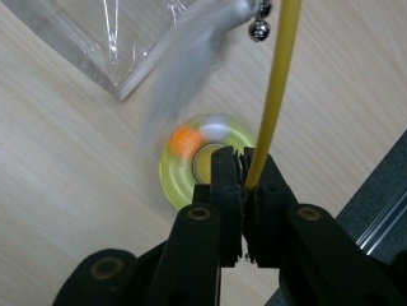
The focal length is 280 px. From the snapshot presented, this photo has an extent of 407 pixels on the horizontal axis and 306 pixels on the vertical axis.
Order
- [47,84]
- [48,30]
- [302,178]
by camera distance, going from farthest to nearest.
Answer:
[302,178], [47,84], [48,30]

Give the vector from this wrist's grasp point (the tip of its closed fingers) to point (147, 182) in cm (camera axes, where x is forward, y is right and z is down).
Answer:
(14.6, -6.4, 2.1)

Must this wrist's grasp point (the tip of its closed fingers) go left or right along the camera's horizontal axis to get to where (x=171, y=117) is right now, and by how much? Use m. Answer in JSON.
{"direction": "left", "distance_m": 0.043}

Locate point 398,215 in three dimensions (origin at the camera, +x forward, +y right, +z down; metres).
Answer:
(1.057, 0.774, 0.249)

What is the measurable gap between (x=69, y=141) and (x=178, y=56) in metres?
0.123

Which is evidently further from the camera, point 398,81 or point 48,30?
point 398,81

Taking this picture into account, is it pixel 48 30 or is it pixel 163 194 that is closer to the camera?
pixel 48 30

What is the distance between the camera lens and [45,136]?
0.793 ft

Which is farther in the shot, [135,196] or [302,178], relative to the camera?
[302,178]

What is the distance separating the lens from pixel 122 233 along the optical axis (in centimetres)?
25.7

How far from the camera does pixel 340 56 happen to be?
0.937 ft

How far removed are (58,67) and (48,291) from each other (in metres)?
0.196

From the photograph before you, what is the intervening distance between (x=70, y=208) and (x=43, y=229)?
2.8 cm

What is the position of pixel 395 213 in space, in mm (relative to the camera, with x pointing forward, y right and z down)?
(1056, 763, 239)

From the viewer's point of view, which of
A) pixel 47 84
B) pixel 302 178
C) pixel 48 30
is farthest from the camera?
pixel 302 178

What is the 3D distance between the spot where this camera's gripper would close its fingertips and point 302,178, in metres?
0.196

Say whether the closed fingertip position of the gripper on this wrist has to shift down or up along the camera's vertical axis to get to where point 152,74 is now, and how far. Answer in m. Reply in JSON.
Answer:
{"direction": "up", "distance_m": 0.078}

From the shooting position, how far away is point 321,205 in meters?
0.290

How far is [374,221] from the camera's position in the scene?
1046mm

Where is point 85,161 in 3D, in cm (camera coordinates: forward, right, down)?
(24.8, -10.4, 0.7)

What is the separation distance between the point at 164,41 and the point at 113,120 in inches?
3.33

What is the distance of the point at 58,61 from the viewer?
0.241 metres

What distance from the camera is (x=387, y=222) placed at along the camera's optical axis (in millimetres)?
1052

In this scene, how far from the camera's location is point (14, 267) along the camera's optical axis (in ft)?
0.800

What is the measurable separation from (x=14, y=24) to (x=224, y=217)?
255 mm

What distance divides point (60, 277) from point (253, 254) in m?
0.234

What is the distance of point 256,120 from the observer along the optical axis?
0.897 ft
